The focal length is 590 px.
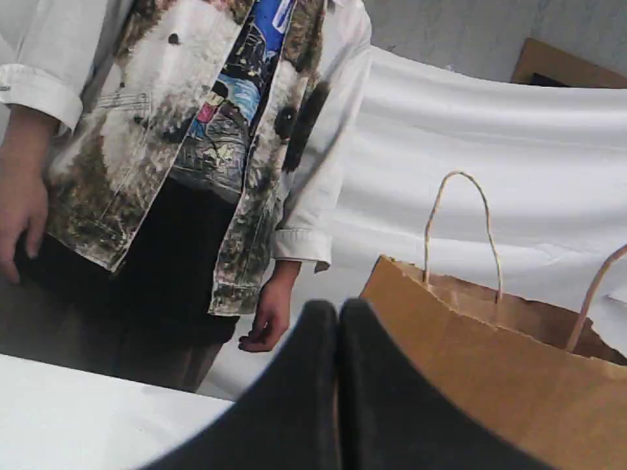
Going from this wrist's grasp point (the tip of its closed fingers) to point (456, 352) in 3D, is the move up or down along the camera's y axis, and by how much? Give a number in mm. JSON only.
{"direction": "down", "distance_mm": 37}

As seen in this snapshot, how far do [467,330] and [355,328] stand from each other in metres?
0.213

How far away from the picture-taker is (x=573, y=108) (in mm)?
1233

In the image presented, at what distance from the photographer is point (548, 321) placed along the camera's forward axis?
0.480 m

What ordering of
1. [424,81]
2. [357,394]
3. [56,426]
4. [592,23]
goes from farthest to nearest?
[592,23]
[424,81]
[56,426]
[357,394]

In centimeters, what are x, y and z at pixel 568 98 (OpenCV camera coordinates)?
(54.1, -29.0, 122.4)

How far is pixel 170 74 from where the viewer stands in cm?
82.1

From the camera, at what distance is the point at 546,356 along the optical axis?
0.300 meters

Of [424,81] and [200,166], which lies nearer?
[200,166]

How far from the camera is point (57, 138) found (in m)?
0.839

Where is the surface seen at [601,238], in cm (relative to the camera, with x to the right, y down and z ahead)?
(66.3, 0.8, 134.4)

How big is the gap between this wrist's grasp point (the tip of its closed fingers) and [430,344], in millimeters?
196

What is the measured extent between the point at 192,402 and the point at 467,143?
0.832m

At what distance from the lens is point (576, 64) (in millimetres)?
3040

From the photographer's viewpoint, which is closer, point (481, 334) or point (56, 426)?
point (481, 334)

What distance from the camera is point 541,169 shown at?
128.8 cm

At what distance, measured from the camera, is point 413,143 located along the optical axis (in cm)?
124.5

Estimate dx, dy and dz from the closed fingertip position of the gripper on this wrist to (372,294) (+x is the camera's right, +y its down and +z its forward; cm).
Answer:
(3.4, 1.8, 27.4)

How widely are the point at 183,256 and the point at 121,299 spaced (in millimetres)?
107

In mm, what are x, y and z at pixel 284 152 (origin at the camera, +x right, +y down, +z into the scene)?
(-47, -134, 950)

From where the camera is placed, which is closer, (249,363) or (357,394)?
(357,394)

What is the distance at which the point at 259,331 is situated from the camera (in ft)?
3.092

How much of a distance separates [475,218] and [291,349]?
1.243m

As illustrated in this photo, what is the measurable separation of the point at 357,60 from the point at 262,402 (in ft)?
3.281

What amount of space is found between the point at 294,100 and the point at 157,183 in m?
0.255

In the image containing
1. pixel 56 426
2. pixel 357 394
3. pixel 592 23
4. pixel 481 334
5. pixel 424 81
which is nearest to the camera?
pixel 357 394

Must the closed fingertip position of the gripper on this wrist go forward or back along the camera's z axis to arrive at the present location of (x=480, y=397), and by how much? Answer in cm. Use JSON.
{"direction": "forward", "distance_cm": 18.3}
